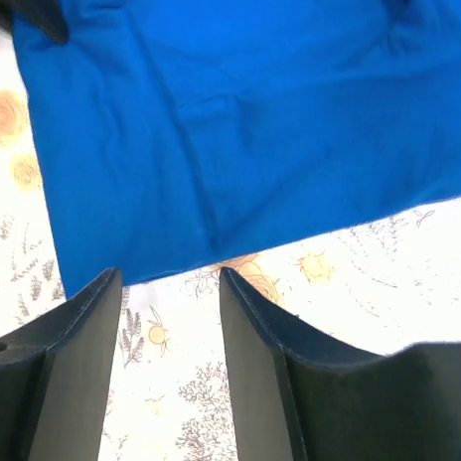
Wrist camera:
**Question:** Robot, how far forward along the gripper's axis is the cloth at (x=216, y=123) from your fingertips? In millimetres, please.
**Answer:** roughly 115 mm

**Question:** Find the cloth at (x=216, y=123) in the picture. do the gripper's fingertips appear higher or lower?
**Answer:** lower

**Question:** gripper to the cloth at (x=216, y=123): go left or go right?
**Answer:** right

